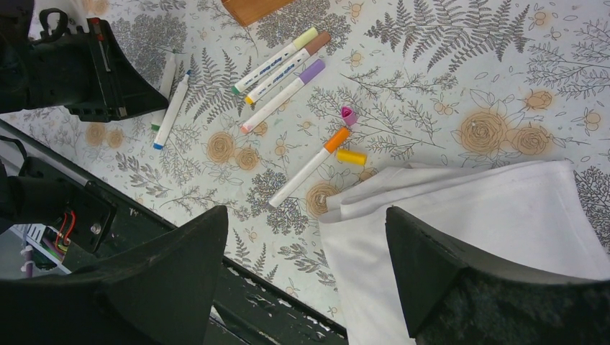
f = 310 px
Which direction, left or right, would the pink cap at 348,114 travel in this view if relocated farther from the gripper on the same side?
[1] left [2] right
[2] right
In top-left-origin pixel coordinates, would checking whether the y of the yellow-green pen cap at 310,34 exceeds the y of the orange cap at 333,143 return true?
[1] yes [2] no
[2] no
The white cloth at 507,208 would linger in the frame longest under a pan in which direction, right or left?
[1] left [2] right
[2] right
